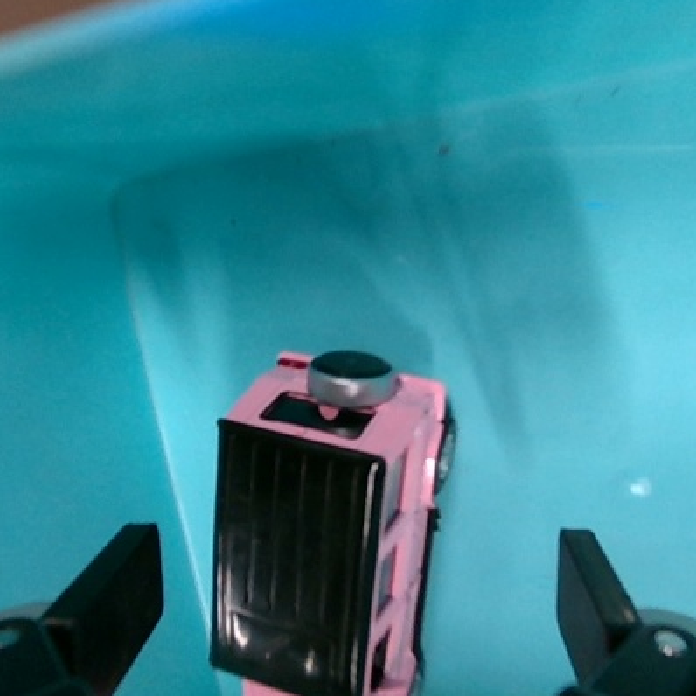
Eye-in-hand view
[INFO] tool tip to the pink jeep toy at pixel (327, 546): 1.1 cm.
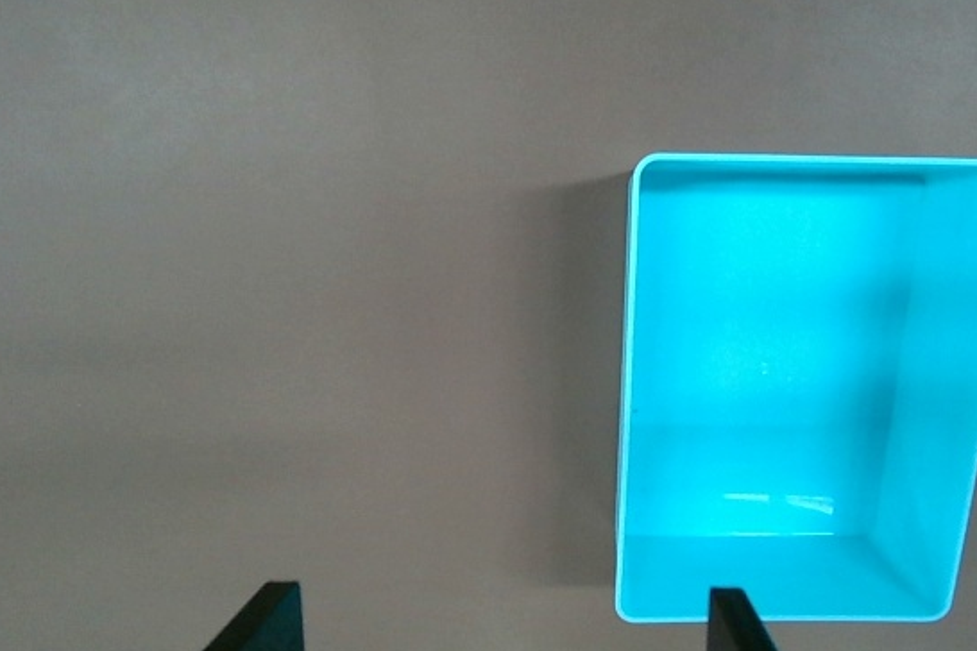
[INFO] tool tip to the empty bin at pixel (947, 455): 43.0 cm.
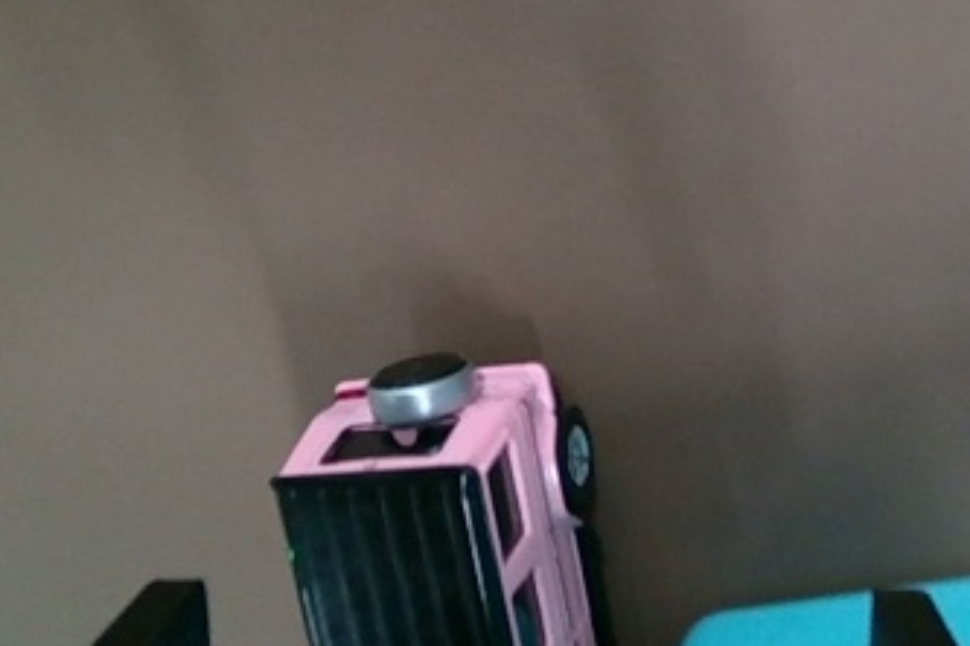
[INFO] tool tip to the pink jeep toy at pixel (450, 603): 3.6 cm.
